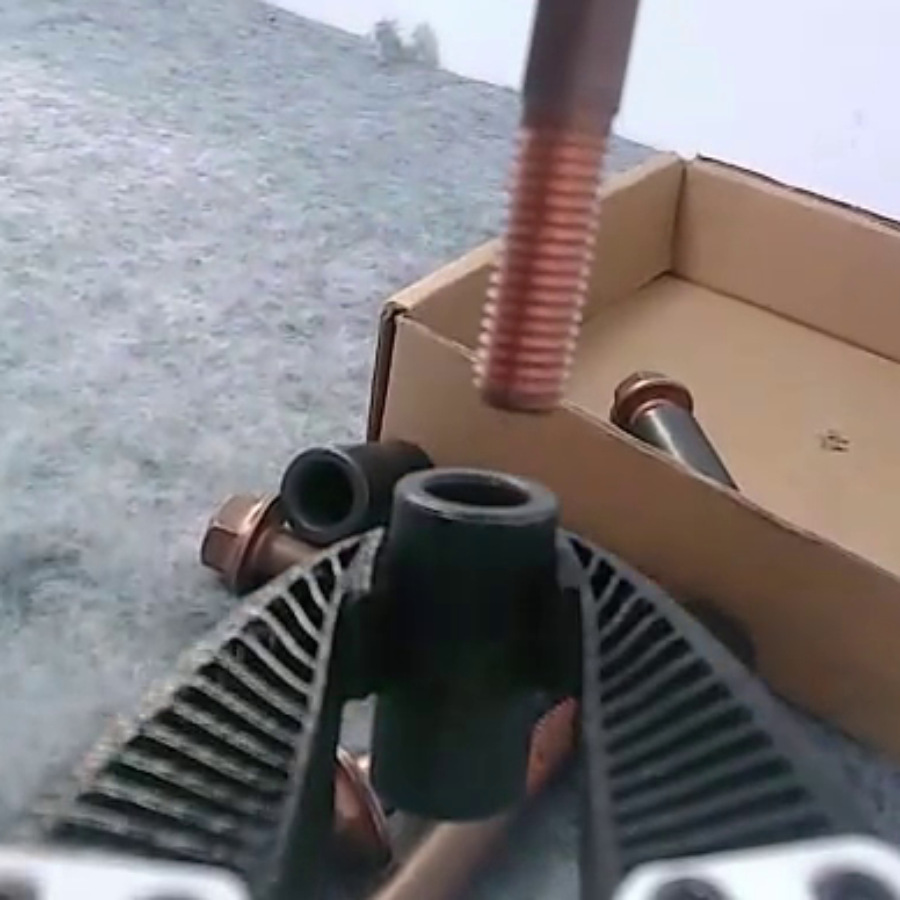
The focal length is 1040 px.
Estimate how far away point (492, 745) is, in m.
0.117
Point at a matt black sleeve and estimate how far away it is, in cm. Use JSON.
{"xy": [465, 657], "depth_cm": 11.4}
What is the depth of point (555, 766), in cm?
16.9
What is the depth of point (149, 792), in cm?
8.3
